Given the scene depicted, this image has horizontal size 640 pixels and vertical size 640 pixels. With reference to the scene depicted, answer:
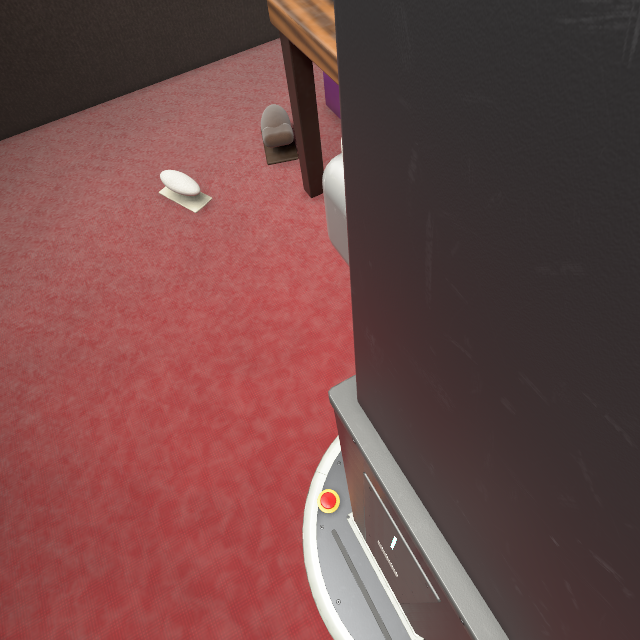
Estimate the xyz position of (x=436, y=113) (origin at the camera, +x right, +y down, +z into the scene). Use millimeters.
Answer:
(27, -48, 105)

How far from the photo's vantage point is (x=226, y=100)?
2.25 metres

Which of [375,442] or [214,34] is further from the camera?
[214,34]

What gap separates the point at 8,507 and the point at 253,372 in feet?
2.54

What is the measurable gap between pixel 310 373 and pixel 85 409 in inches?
28.03

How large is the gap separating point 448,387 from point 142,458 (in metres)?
1.32

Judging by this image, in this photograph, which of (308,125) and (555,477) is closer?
(555,477)

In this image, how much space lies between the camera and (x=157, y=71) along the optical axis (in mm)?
2353

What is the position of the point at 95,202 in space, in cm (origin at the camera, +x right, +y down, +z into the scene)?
(-96.0, -50.3, 192.5)

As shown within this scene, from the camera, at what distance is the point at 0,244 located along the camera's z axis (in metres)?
1.84

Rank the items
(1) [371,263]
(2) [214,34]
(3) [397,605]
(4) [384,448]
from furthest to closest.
(2) [214,34]
(3) [397,605]
(4) [384,448]
(1) [371,263]

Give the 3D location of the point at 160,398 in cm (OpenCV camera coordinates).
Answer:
(-49.7, 24.5, 140.2)

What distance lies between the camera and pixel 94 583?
114.2 centimetres

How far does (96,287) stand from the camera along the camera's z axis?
166.9 centimetres

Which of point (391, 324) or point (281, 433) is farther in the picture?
point (281, 433)

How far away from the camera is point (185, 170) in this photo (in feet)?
6.51

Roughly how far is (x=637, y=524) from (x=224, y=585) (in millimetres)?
1215

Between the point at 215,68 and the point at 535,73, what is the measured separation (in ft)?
9.02

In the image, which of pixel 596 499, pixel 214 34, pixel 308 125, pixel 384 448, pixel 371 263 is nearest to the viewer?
pixel 596 499

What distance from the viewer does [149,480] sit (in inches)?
49.95

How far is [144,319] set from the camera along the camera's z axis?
1.57m

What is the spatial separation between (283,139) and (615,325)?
1.93 m

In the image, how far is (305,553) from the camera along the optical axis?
2.979 feet
